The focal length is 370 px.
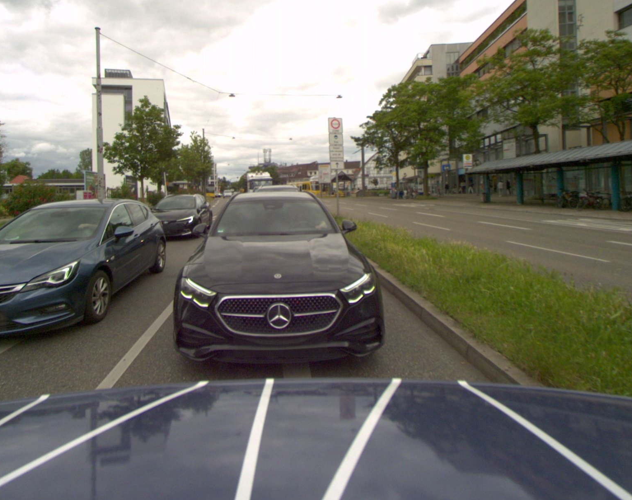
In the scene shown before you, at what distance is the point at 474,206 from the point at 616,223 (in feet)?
35.3

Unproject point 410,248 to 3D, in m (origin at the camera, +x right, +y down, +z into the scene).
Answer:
(1.90, -0.10, 8.26)

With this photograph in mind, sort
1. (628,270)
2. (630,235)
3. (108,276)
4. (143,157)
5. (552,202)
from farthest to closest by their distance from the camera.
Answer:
1. (552,202)
2. (143,157)
3. (630,235)
4. (628,270)
5. (108,276)

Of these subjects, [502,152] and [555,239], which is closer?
[555,239]

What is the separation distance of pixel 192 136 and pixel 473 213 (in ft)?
139

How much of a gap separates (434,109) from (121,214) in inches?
1424

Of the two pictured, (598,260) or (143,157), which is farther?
(143,157)

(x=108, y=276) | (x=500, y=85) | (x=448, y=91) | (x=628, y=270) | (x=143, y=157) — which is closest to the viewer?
(x=108, y=276)

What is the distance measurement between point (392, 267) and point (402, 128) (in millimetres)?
40046

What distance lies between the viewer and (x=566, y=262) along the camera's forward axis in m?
8.99

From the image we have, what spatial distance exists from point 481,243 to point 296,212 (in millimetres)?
8737

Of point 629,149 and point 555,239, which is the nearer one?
point 555,239

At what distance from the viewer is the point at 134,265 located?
557 cm

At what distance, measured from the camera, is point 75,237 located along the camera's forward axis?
478 centimetres

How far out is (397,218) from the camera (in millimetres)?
19826

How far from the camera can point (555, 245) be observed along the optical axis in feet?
38.8

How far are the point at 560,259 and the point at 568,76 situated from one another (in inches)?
1015

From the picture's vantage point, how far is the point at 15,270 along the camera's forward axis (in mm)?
3802

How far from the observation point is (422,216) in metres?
21.6

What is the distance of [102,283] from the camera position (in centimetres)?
455

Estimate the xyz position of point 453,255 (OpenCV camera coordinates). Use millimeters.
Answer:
(2181, 42, 6540)

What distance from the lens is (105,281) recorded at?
4.53m

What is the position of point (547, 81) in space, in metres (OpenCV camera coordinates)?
(16.11, -12.01, 27.18)
